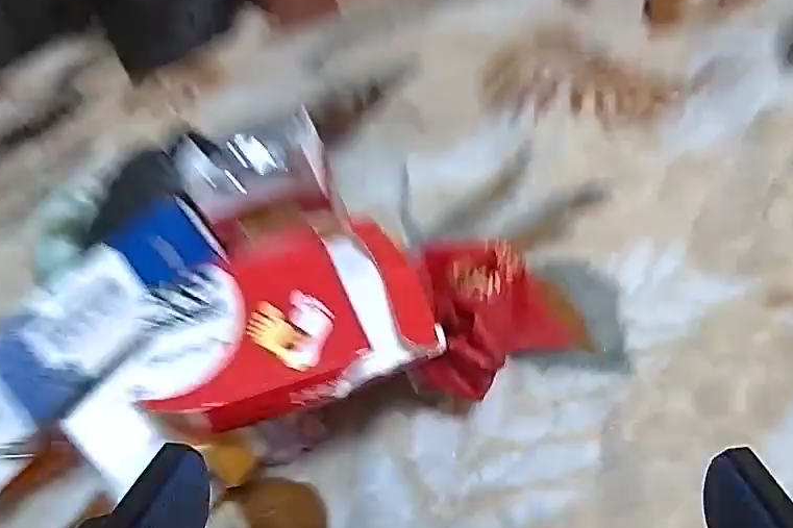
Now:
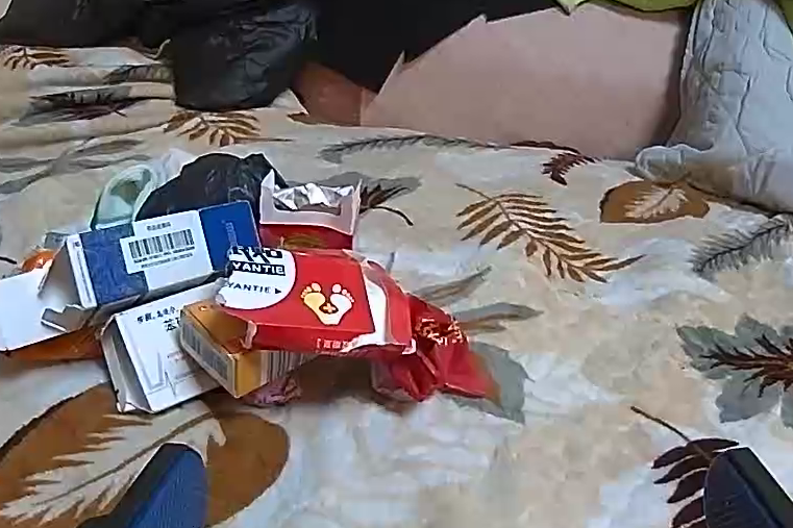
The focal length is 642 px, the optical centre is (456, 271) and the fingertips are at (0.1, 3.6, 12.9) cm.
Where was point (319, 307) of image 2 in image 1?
[283, 344]
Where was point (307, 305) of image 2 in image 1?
[266, 348]
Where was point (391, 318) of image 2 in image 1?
[397, 308]
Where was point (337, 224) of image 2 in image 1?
[299, 187]
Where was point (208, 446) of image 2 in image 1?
out of view
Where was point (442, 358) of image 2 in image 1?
[493, 322]
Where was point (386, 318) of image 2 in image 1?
[389, 313]
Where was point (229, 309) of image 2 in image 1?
[158, 403]
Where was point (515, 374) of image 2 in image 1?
[602, 296]
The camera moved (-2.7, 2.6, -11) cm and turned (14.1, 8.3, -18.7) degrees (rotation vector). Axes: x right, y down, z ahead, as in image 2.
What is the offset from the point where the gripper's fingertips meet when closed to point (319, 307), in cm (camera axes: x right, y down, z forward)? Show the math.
Match in image 1: (283, 344)
Lens distortion: small
With the camera's turn undone = (283, 344) rotated by (-14.1, -8.3, 18.7) degrees = (124, 434)
Shift in x = 124 - 319 = -195 px
Pixels from centre = 124 - 456 = -332 px
Depth = (focal length * move right - pixels from centre * move ahead) / shift = (642 * (-2.7) - (-332) * (-11)) / (-195) = (-1733.4 - 3652) / (-195) = -5385.4 / (-195) = 27.6 cm
Right of the camera = (x - centre x) * depth / focal length = (319 - 456) * 27.6 / 642 = -5.9 cm
Down from the camera = (y - centre y) * depth / focal length = (307 - 271) * 27.6 / 642 = 1.5 cm
From the fingertips = (right, down, depth) - fingertips = (-5.9, 1.5, 27.6) - (0.1, 3.6, 12.9) = (-6.0, -2.1, 14.7) cm
Would the fingertips close on that exact spot? no
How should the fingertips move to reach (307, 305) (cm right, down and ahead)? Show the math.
Match in image 1: (266, 348)
Lens distortion: small
With the camera's turn undone = (266, 348) rotated by (-14.1, -8.3, 18.7) degrees = (104, 433)
Shift in x = 104 - 307 = -203 px
Pixels from centre = 104 - 456 = -352 px
Depth = (focal length * move right - pixels from centre * move ahead) / shift = (642 * (-2.7) - (-352) * (-11)) / (-203) = (-1733.4 - 3872) / (-203) = -5605.4 / (-203) = 27.6 cm
Right of the camera = (x - centre x) * depth / focal length = (307 - 456) * 27.6 / 642 = -6.4 cm
Down from the camera = (y - centre y) * depth / focal length = (305 - 271) * 27.6 / 642 = 1.5 cm
From the fingertips = (right, down, depth) - fingertips = (-6.4, 1.5, 27.6) - (0.1, 3.6, 12.9) = (-6.5, -2.1, 14.7) cm
Would the fingertips close on that exact spot? no
